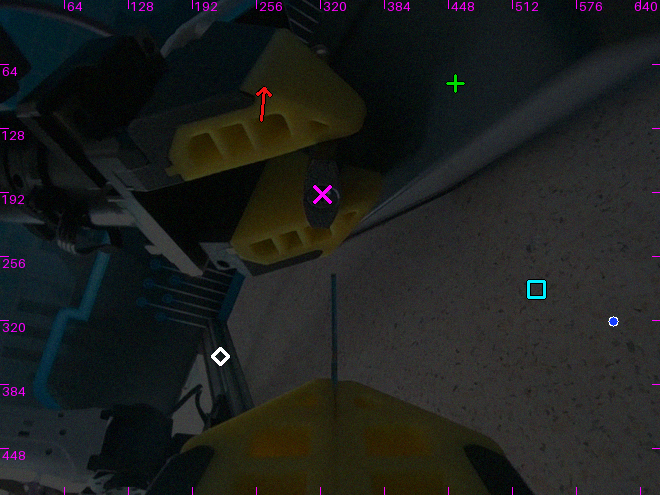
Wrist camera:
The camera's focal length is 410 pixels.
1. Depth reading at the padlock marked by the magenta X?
Around 13.8 cm.
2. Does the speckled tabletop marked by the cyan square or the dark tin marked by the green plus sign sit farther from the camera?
The speckled tabletop.
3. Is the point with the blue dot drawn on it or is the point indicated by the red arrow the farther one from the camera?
The point with the blue dot drawn on it.
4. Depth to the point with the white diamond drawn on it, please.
Around 63.4 cm.
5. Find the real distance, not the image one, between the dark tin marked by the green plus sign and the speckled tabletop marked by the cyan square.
Around 13.6 cm.
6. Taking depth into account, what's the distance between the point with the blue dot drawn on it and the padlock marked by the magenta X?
Around 14.4 cm.
